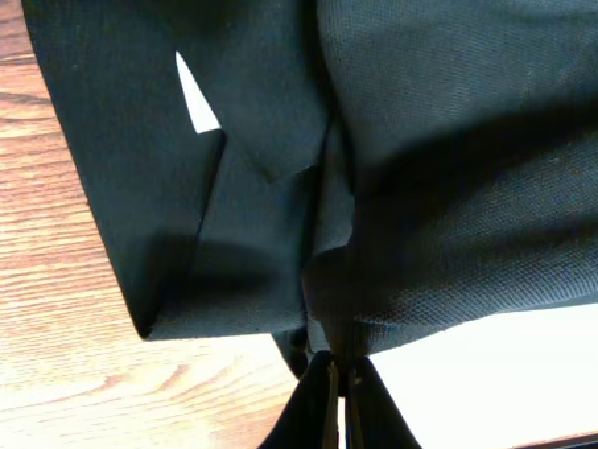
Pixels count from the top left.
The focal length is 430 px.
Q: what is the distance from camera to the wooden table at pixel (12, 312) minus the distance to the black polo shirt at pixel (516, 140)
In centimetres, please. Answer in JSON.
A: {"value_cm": 6.6}
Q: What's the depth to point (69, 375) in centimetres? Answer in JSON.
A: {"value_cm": 24.0}
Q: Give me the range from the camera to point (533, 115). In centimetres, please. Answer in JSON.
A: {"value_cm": 14.0}
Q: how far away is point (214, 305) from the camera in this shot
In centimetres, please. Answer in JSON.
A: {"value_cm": 16.6}
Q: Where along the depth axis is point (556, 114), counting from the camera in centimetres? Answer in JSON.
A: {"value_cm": 14.0}
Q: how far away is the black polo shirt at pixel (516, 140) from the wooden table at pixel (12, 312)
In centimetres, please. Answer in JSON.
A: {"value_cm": 22.3}
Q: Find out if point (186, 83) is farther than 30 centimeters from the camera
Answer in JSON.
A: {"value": false}
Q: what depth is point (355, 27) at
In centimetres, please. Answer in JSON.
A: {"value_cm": 12.1}
